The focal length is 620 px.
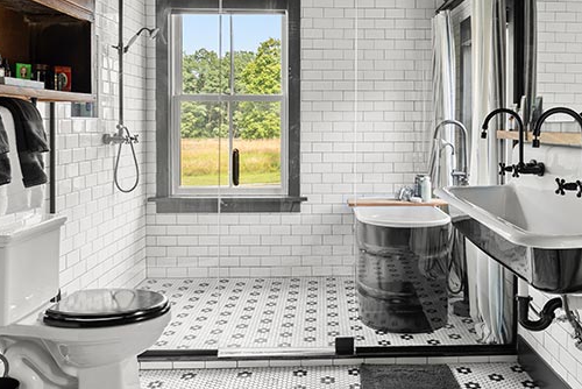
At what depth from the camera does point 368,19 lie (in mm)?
3175

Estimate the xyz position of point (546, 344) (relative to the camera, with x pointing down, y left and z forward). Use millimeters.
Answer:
(715, -1223, 2931)

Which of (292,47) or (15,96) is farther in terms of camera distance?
(292,47)

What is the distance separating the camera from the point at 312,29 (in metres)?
3.13

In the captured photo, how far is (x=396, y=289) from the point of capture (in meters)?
3.28

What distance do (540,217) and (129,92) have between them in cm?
207

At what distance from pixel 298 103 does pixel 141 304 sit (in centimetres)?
124

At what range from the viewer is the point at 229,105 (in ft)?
10.4

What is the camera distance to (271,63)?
10.3 feet

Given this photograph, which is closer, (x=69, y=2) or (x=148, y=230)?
(x=69, y=2)

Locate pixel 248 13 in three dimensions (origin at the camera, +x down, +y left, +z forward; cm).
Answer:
(-92, 21, 310)

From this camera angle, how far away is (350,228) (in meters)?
3.28

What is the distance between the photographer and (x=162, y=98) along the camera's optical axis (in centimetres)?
316

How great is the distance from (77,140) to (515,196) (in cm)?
217

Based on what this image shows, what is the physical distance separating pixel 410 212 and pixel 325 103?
729 mm

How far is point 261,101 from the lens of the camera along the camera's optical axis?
3.17m

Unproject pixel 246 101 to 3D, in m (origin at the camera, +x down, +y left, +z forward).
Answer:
(-0.47, 0.22, 3.16)

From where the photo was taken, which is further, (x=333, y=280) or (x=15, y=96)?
(x=333, y=280)

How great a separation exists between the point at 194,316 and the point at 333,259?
80cm

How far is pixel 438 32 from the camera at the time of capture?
3.16 m

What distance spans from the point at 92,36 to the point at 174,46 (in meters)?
0.40
